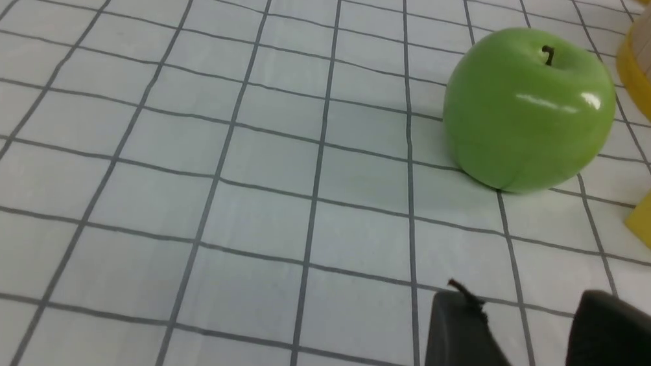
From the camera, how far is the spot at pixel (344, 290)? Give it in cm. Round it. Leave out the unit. 24
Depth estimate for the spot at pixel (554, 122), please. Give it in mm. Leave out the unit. 265
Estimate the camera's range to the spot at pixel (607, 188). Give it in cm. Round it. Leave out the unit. 33
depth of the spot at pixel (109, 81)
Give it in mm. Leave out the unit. 303
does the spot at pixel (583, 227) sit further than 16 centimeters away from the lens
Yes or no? yes
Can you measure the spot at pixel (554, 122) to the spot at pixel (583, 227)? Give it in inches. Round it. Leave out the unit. 3
